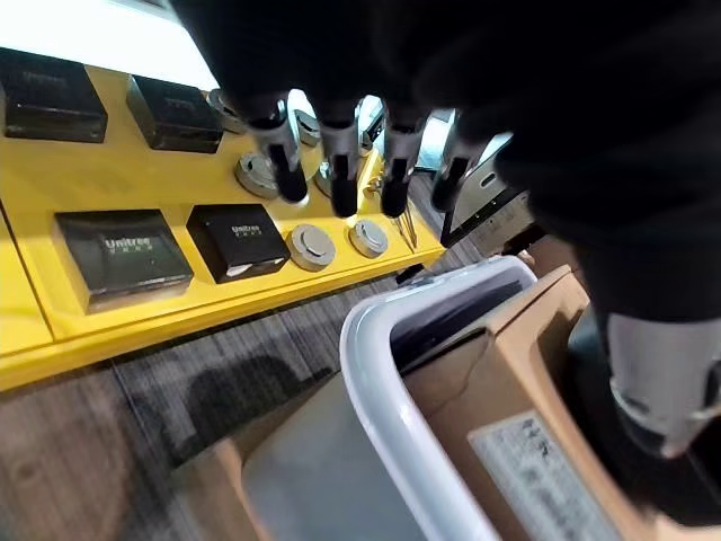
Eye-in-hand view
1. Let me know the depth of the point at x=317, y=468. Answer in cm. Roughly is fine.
Maybe 29 cm.
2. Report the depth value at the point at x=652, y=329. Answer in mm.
Roughly 62 mm.
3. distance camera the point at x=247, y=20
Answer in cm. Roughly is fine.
About 8 cm from the camera.
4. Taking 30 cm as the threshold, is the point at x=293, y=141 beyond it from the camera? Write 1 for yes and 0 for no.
0
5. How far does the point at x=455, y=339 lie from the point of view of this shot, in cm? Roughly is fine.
Maybe 24 cm.
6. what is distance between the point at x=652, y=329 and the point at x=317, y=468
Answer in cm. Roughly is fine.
About 28 cm apart.
